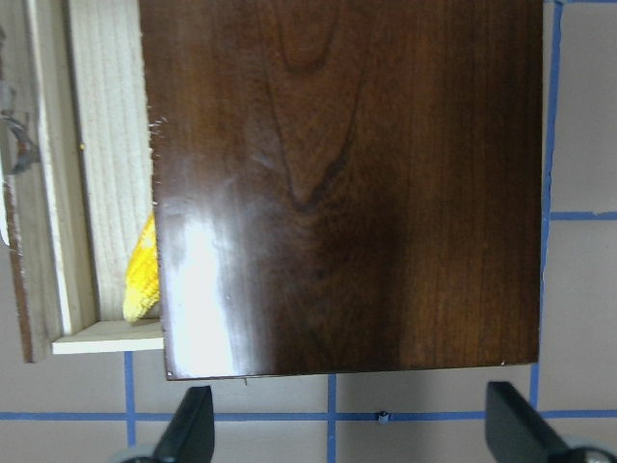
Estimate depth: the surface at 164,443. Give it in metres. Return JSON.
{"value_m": 0.112}
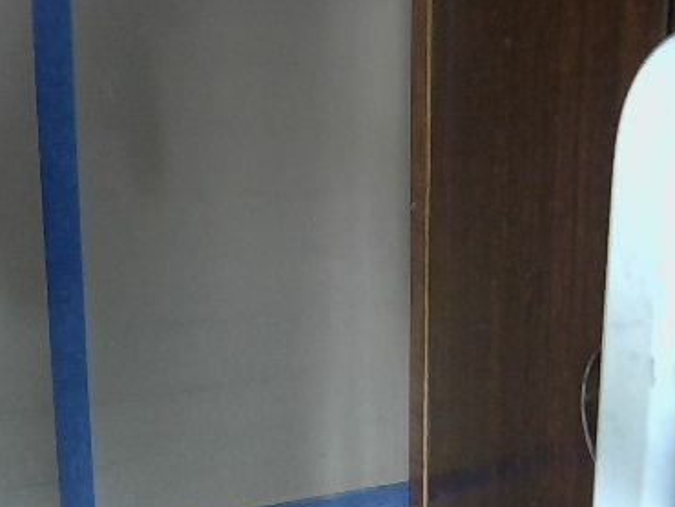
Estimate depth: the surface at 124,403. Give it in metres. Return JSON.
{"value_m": 0.260}
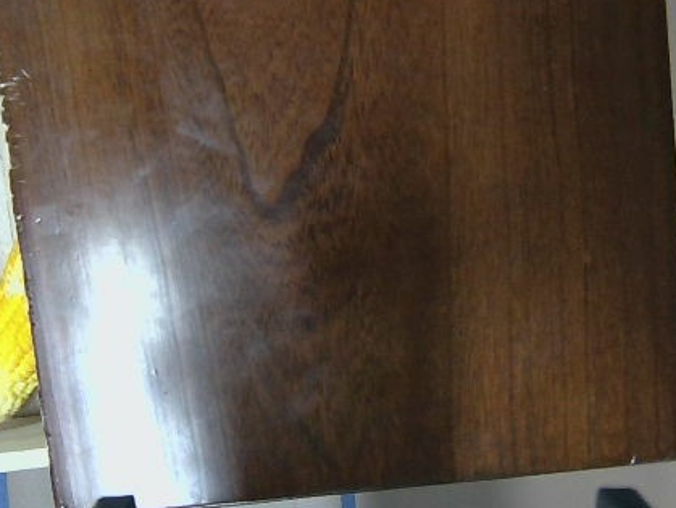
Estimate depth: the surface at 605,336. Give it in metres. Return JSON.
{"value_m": 0.301}
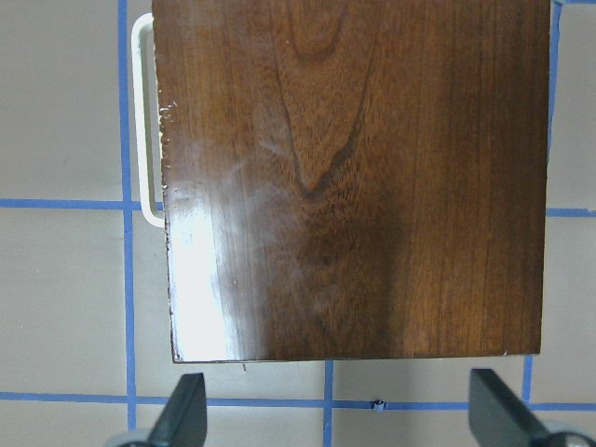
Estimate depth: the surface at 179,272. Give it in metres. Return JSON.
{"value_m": 0.296}
